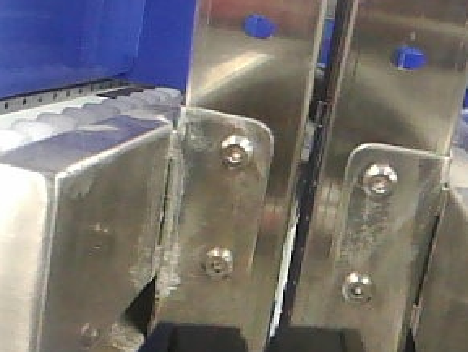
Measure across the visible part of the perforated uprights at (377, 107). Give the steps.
Actual span ≈ 4.9 cm
Endpoints: (328, 96), (454, 125)
Apparent span = √((454 − 328)² + (125 − 96)²) = 129 px
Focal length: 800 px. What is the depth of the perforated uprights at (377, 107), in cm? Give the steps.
Depth = focal length × actual span ÷ apparent span = 800 × 4.9 ÷ 129 = 30.4 cm
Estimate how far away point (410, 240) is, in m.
0.31
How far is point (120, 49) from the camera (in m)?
0.63
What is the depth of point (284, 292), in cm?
33.2
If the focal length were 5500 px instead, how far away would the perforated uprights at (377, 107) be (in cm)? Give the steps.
Depth = focal length × actual span ÷ apparent span = 5500 × 4.9 ÷ 129 = 208.9 cm
